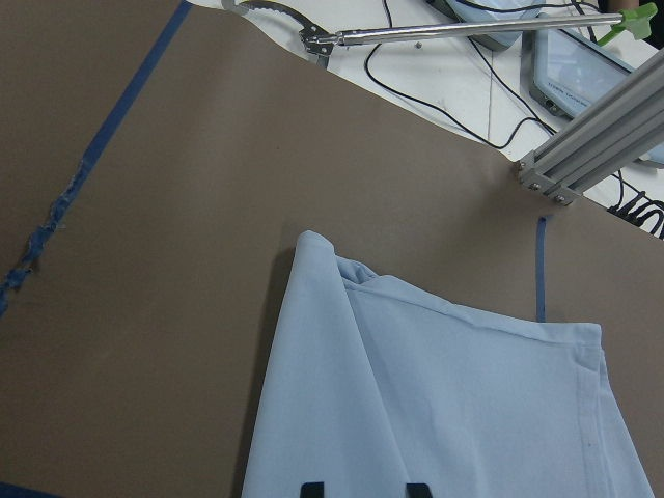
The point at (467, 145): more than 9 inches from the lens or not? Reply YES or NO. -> YES
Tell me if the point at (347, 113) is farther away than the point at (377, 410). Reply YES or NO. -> YES
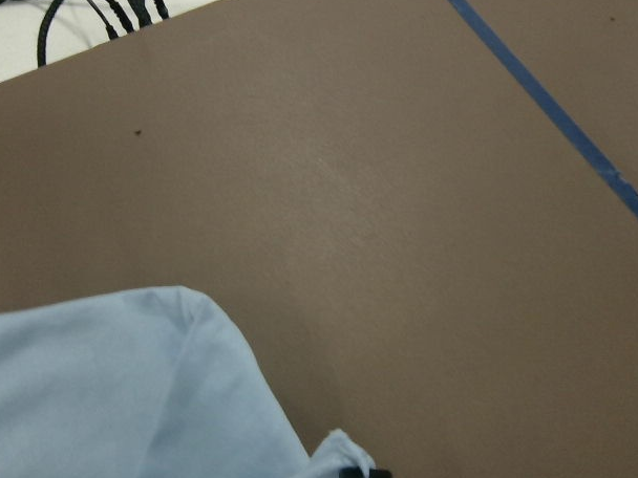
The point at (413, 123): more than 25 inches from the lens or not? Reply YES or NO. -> NO
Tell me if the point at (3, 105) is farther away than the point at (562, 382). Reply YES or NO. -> YES
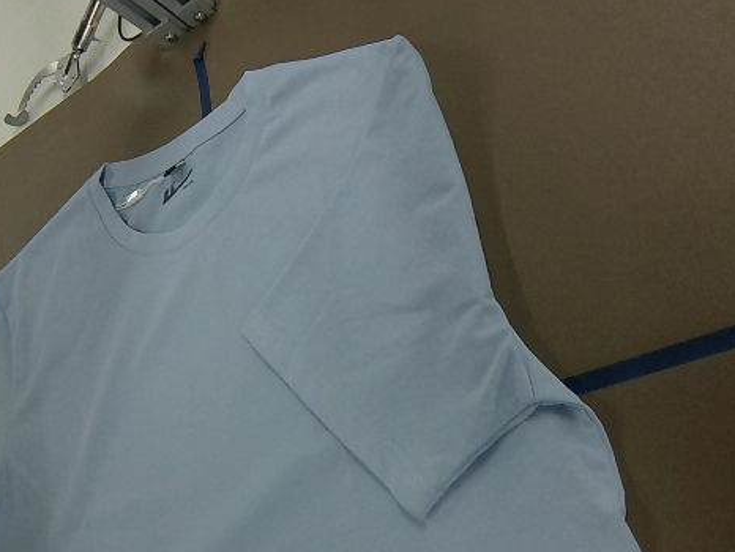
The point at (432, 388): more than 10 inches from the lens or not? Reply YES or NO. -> YES
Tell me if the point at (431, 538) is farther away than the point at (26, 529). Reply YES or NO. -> NO
